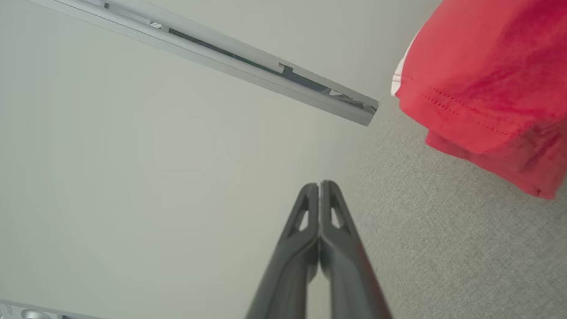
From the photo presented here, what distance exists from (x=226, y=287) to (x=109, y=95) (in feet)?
2.218

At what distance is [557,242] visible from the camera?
0.133 metres

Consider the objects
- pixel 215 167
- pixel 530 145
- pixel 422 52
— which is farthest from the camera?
pixel 215 167

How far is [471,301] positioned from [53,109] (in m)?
0.907

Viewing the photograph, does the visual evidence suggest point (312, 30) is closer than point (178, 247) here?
Yes

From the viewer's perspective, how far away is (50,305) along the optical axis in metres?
1.053

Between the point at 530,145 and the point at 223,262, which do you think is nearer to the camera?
the point at 530,145

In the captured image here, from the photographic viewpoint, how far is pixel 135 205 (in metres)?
0.875

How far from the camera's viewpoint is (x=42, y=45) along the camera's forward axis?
689 mm

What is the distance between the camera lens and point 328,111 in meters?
0.738

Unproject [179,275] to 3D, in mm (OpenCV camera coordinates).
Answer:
(-335, 375, 994)

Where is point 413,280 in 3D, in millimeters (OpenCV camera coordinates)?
(102, 96, 225)

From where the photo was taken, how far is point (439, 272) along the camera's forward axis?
20.1 centimetres

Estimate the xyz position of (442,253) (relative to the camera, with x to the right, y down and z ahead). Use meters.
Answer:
(0.115, 0.069, 0.205)

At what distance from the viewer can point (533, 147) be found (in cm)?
10.6

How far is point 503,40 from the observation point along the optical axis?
0.373 ft

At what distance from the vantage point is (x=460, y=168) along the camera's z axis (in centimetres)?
21.1

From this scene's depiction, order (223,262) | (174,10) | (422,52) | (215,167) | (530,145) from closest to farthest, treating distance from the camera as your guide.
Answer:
(530,145)
(422,52)
(174,10)
(215,167)
(223,262)

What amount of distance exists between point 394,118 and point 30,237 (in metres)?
1.089

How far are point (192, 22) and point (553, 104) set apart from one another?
688 mm

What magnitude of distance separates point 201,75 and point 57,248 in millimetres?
716

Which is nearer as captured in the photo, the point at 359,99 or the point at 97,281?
the point at 359,99

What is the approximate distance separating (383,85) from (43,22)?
75.5cm
